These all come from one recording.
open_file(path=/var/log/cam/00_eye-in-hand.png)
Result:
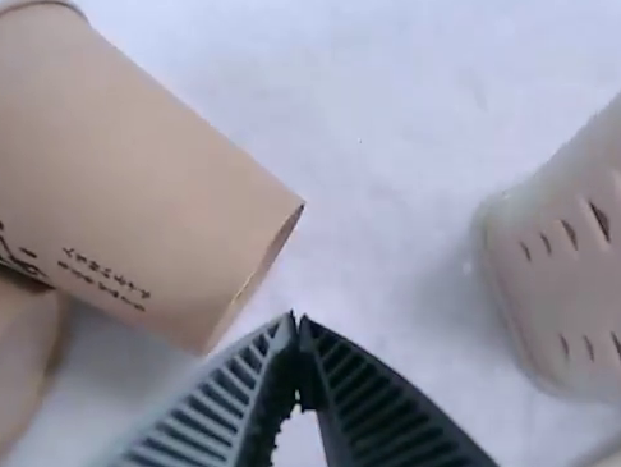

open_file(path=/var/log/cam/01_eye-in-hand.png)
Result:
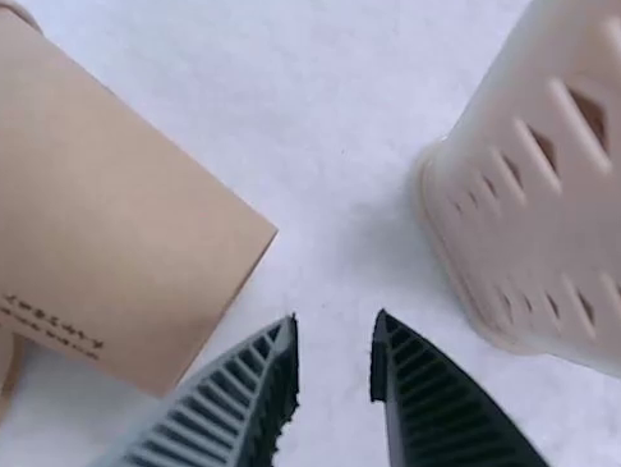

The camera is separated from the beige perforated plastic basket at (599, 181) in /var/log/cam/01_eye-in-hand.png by 82 mm.
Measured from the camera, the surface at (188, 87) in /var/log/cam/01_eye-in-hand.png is 178 mm away.
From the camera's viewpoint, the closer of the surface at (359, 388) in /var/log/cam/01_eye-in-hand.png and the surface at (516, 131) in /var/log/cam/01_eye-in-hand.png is the surface at (516, 131) in /var/log/cam/01_eye-in-hand.png.
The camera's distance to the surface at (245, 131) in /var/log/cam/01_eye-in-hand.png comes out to 177 mm.
